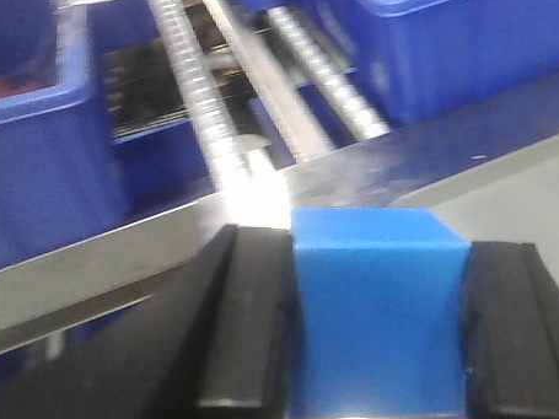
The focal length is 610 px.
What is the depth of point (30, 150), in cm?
50.7
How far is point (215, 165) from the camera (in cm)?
67.4
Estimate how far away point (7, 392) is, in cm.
6.6
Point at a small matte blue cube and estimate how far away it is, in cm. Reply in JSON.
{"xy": [377, 268], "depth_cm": 11.4}
